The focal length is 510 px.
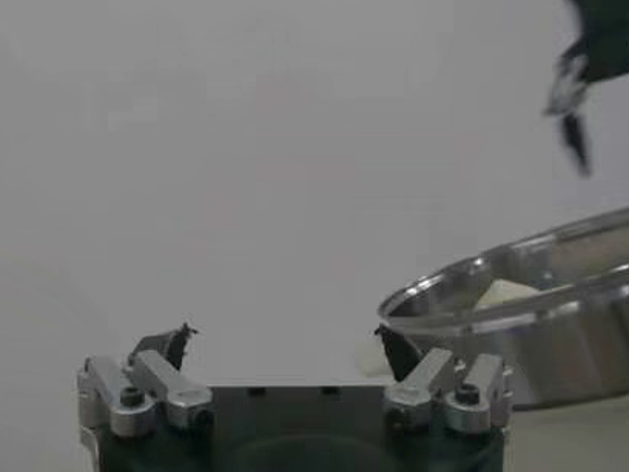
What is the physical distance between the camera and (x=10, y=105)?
0.659 metres

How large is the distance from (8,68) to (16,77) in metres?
0.017

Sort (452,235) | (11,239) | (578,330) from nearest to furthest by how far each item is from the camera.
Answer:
1. (578,330)
2. (11,239)
3. (452,235)

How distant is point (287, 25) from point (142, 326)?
1.584 ft

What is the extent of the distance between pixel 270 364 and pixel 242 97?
1.262 feet

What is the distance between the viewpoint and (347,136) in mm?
751

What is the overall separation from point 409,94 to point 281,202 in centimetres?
25.1

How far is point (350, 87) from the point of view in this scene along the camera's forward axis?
2.471 feet

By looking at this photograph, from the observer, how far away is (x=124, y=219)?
691 mm

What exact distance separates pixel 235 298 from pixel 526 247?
377 millimetres

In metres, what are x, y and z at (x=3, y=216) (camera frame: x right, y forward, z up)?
(-0.432, 0.659, 0.026)

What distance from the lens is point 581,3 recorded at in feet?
1.550

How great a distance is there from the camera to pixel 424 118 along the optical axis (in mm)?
769

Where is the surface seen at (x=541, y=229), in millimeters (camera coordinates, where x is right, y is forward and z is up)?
(334, 790, 11)

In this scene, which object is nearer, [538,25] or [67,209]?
[67,209]

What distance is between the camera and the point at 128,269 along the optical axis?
0.691 meters

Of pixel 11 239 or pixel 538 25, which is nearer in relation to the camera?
pixel 11 239

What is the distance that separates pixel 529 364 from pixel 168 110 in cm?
56.6

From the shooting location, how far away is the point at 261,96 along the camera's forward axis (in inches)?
28.75

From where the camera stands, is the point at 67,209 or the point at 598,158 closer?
the point at 67,209

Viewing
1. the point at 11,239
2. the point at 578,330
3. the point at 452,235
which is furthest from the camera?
the point at 452,235

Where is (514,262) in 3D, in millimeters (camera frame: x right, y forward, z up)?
(215, 579, -29)

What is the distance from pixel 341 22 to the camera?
2.466 feet
